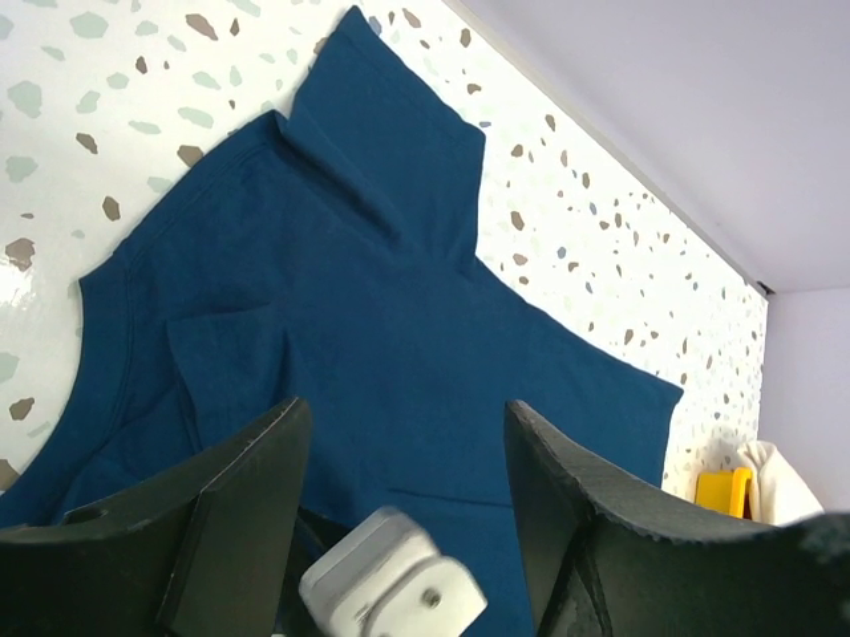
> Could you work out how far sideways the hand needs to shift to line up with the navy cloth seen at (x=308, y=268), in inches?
Left by 3.1 inches
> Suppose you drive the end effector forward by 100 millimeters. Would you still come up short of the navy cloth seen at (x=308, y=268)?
Yes
